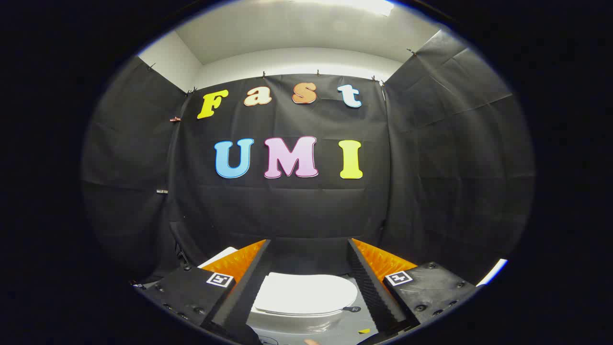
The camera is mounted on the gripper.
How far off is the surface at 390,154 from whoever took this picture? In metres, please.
1.096

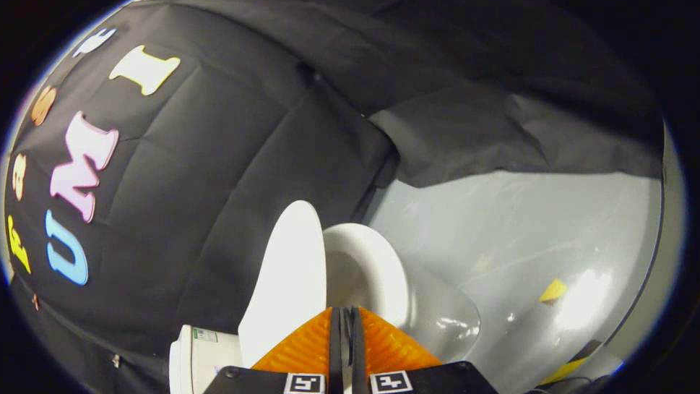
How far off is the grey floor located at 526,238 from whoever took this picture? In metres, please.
0.458

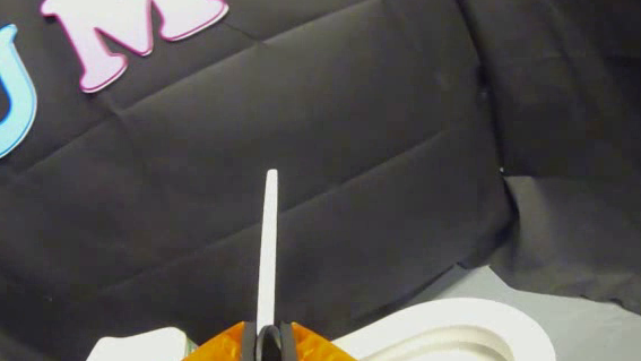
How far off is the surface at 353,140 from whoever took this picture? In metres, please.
0.769

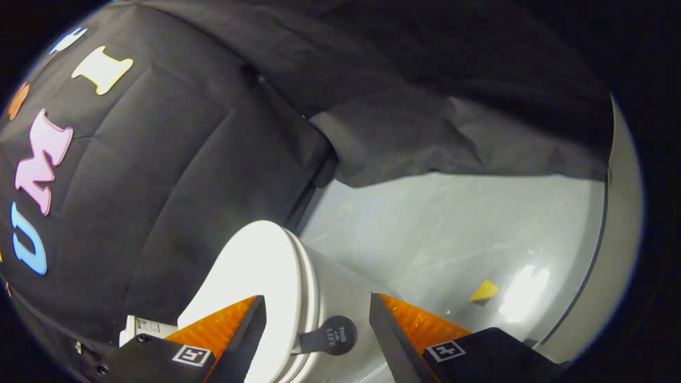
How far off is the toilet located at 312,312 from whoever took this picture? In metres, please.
0.197

